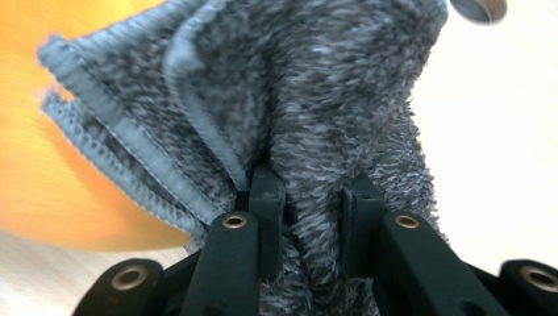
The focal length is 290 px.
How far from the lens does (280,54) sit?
0.077m

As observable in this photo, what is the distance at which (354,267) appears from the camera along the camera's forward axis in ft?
0.259

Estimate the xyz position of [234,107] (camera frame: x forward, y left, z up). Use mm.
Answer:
(80, 12, 14)

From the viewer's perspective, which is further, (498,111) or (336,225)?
(498,111)

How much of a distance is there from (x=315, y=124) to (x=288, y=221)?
0.030 meters

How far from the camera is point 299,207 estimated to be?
0.273ft

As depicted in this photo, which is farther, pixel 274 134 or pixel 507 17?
pixel 507 17

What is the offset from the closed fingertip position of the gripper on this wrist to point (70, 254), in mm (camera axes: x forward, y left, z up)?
(39, 120, -45)

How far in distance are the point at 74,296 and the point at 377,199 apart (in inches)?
6.34

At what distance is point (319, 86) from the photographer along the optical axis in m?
0.077

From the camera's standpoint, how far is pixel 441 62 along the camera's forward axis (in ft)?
0.699

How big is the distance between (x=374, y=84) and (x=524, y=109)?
200mm

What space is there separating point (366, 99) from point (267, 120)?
0.029m

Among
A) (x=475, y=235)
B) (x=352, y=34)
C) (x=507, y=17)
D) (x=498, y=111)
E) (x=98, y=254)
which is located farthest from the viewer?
(x=507, y=17)

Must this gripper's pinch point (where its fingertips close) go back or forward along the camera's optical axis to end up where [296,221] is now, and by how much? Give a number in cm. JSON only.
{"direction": "back", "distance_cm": 2.9}

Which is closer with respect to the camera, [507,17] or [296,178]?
[296,178]

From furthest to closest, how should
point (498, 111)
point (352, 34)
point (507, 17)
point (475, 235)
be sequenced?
point (507, 17) > point (498, 111) > point (475, 235) > point (352, 34)

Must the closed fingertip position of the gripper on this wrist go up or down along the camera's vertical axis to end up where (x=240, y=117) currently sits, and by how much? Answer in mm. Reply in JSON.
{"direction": "up", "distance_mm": 18}

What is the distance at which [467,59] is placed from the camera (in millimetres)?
216

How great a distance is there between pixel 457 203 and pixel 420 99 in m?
0.074

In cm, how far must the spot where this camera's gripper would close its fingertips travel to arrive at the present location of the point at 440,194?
11.7

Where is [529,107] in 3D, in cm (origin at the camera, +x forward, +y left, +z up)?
(20.8, -18.4, 3.7)

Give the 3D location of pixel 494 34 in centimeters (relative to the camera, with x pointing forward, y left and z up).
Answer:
(22.7, -17.2, 9.8)

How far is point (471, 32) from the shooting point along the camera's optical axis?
0.740ft

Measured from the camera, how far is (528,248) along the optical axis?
0.175 meters

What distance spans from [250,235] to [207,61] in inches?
1.69

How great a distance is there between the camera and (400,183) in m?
0.099
